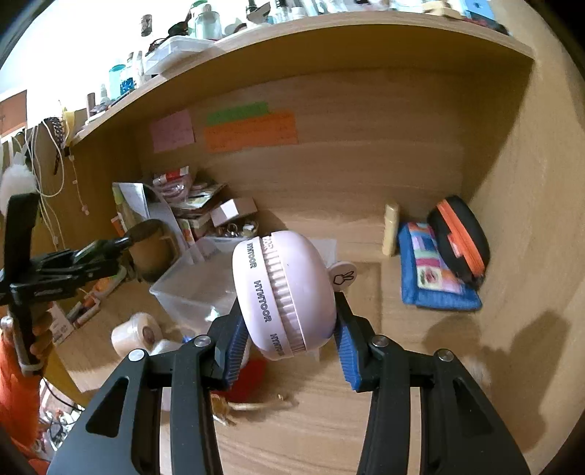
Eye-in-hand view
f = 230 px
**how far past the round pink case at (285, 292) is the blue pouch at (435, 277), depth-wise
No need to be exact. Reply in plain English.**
The front-to-back separation from the round pink case at (285, 292) back to the blue pouch at (435, 277) is 17 cm.

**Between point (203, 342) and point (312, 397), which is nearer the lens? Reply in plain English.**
In the comparison between point (312, 397) and point (203, 342), the closer to the camera is point (203, 342).

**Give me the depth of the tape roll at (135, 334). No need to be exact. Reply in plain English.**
The scene depth at the tape roll at (135, 334) is 24 cm.

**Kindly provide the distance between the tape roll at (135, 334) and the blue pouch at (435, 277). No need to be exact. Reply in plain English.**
The 3D distance between the tape roll at (135, 334) and the blue pouch at (435, 277) comes to 42 cm.

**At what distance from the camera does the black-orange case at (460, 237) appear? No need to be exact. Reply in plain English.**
The black-orange case at (460, 237) appears at a camera distance of 24 cm.

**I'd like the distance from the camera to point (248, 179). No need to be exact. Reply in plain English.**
In this image, the depth of point (248, 179) is roughly 46 cm.

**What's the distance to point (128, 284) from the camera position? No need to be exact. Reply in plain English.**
The z-distance from the camera to point (128, 284) is 43 cm.

